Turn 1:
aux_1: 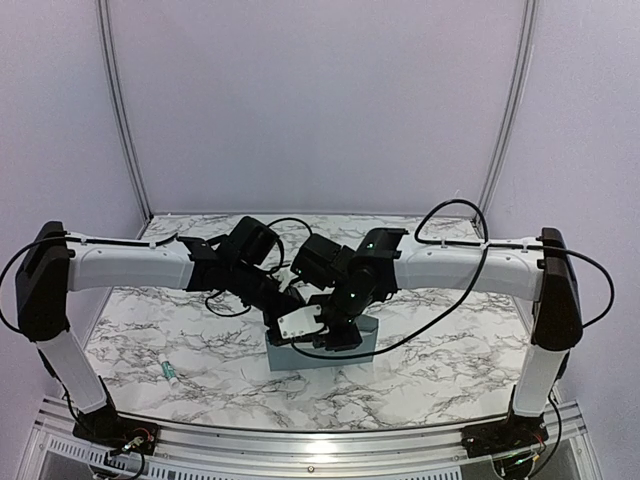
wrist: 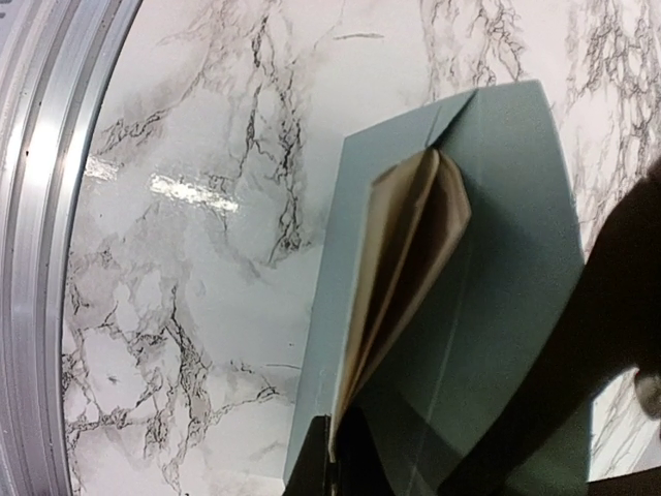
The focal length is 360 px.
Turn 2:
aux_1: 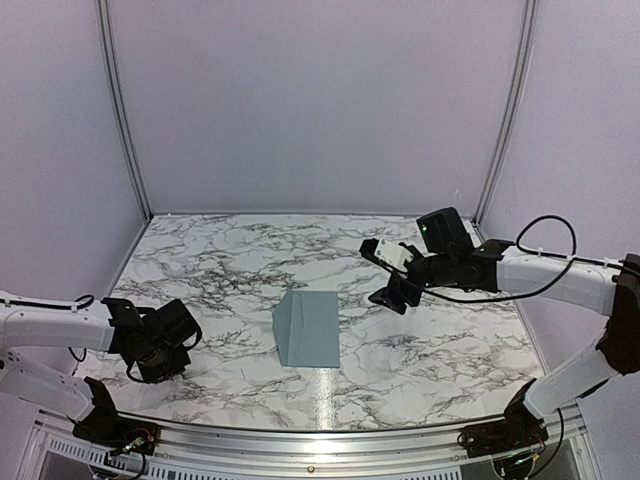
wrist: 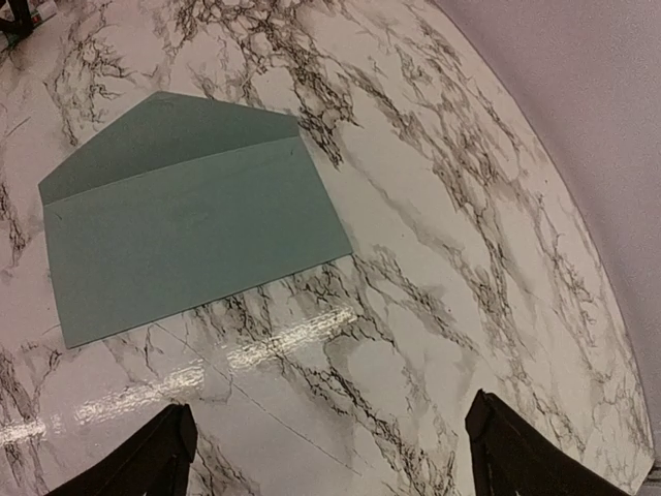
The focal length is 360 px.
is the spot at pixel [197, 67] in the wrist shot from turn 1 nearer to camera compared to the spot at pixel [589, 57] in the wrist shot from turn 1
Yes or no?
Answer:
yes
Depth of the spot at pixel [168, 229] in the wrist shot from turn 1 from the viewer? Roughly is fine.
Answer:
Looking through the camera, the spot at pixel [168, 229] in the wrist shot from turn 1 is about 170 mm away.
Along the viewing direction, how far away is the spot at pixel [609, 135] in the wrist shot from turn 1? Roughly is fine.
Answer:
The spot at pixel [609, 135] in the wrist shot from turn 1 sits 209 mm from the camera.
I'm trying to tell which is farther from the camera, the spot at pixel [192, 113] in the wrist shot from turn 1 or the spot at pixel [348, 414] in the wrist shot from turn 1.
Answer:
Of the spot at pixel [192, 113] in the wrist shot from turn 1 and the spot at pixel [348, 414] in the wrist shot from turn 1, the one sitting further away is the spot at pixel [192, 113] in the wrist shot from turn 1.
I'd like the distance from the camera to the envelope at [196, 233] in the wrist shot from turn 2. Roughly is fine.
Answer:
The photo places the envelope at [196, 233] in the wrist shot from turn 2 at a depth of 244 mm.
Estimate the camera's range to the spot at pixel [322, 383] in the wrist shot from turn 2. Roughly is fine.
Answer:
The range from the camera to the spot at pixel [322, 383] in the wrist shot from turn 2 is 233 mm.
